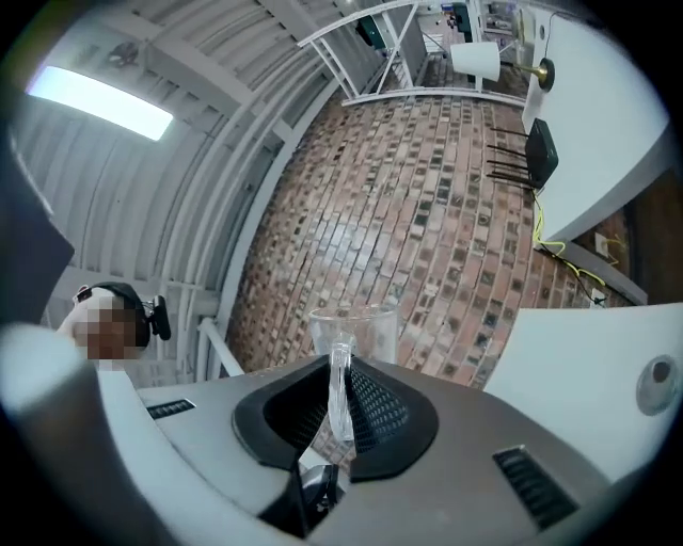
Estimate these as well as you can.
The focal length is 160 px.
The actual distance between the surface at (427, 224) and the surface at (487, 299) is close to 425 millimeters.
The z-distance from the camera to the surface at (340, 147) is 1069 millimeters.
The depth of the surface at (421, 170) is 744 millimeters.
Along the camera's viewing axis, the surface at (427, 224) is 697 millimeters out.
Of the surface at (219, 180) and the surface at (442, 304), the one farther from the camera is the surface at (219, 180).
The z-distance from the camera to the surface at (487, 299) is 527 millimeters.
